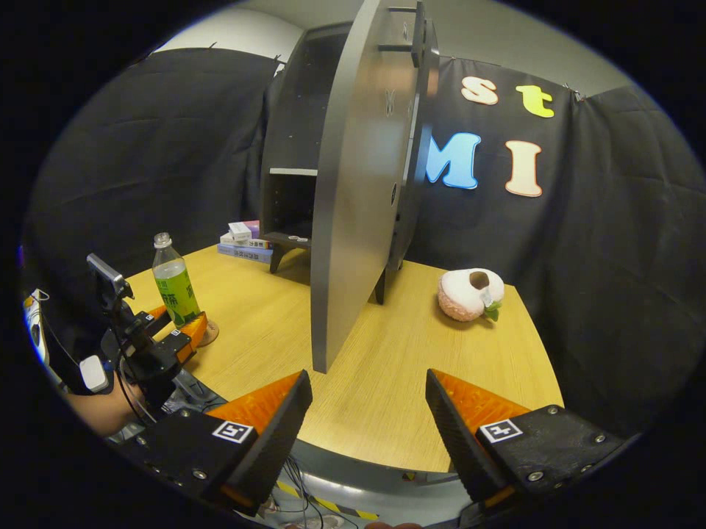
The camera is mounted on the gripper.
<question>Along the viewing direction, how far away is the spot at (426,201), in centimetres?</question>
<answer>83.0</answer>
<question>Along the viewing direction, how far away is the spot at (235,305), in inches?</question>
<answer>19.2</answer>
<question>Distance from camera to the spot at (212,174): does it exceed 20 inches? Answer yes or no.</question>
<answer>Yes</answer>
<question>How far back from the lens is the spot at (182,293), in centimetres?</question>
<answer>31.0</answer>
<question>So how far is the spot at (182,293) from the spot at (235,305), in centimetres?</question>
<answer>18.7</answer>
